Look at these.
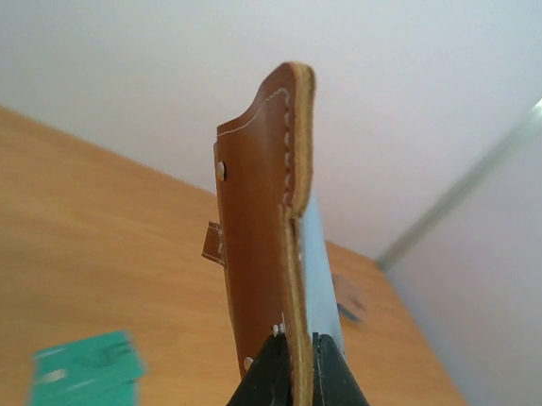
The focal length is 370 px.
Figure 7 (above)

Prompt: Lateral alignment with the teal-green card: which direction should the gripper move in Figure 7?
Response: left

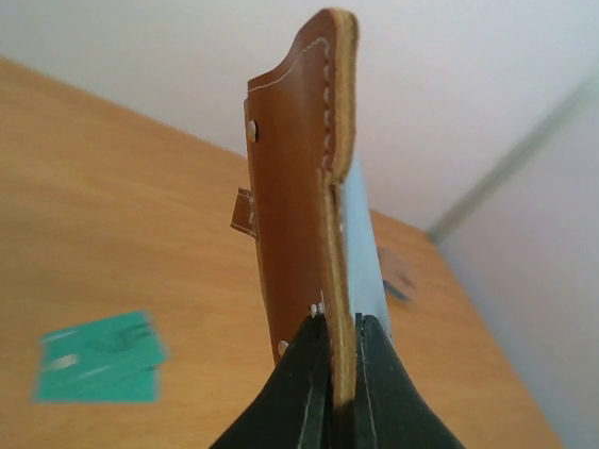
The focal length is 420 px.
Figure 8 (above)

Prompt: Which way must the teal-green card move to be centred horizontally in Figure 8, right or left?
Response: right

